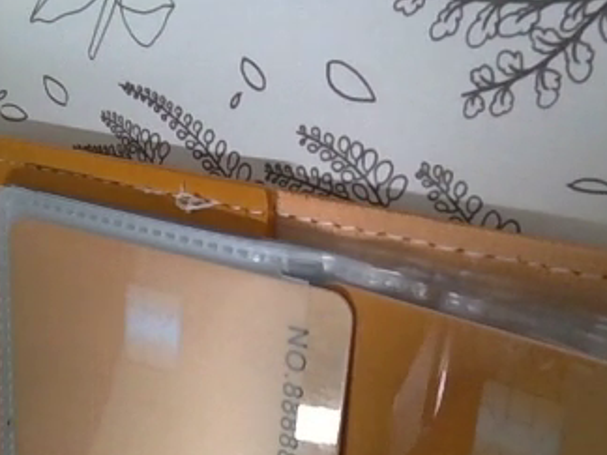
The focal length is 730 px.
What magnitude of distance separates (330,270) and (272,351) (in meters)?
0.012

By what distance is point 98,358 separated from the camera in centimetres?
10.1

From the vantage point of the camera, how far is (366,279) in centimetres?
8.3

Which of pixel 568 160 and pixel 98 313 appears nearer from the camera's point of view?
pixel 568 160

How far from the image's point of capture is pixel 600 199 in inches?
2.88

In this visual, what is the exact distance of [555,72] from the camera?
7.4 centimetres

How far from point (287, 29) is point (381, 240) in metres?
0.027

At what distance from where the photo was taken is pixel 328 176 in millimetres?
88

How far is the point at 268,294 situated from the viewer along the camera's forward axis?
86 mm

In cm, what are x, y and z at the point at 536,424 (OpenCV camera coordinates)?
(2.3, 2.0, 7.2)

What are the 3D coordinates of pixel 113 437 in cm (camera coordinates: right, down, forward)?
(-2.7, 3.0, 10.2)

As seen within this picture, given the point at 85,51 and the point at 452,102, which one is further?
the point at 85,51

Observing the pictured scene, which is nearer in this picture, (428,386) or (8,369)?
(428,386)

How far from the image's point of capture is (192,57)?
3.79 inches

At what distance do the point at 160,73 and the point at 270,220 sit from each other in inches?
1.03

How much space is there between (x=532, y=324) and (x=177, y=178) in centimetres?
4.8

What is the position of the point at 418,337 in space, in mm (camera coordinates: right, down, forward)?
(12, 12, 78)

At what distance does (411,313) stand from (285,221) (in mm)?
20

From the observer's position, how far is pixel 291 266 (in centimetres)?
8.6

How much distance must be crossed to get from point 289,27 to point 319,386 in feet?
0.138

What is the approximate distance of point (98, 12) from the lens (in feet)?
0.339
